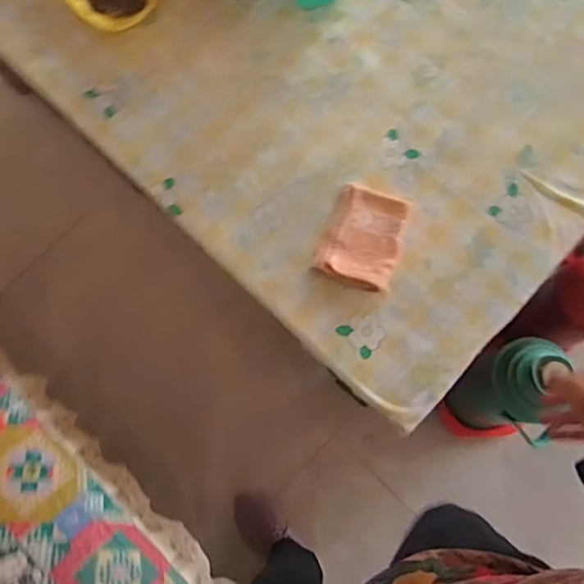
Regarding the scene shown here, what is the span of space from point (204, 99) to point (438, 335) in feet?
1.879

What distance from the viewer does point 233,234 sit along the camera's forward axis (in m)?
0.962

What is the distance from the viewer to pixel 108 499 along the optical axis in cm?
97.6

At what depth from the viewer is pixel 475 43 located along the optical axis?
3.472 feet

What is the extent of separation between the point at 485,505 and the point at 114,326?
0.977 m

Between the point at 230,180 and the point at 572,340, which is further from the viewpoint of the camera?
the point at 572,340

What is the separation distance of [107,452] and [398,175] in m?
0.938

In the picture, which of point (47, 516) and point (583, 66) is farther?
point (583, 66)

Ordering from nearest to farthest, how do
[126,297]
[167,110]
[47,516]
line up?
[47,516] → [167,110] → [126,297]

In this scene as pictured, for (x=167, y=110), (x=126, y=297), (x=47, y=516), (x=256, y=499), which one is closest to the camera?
(x=47, y=516)

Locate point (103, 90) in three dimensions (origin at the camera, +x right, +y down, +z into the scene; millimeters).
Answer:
(-329, -350, 1014)

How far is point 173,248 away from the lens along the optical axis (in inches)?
54.41

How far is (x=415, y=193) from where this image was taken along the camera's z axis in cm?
97.6

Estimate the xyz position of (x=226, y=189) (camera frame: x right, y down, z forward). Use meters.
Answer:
(-0.111, -0.173, 0.980)

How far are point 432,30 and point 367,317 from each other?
55.0cm

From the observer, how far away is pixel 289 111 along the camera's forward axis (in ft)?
3.321

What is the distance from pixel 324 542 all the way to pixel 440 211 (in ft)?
2.605

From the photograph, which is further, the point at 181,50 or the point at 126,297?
the point at 126,297

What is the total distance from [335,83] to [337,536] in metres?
0.967

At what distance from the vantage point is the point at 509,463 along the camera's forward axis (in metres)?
1.346

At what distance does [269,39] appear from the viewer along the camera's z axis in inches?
41.78

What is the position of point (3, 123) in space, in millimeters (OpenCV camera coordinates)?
(-749, -436, 1504)

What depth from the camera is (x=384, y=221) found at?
954 millimetres
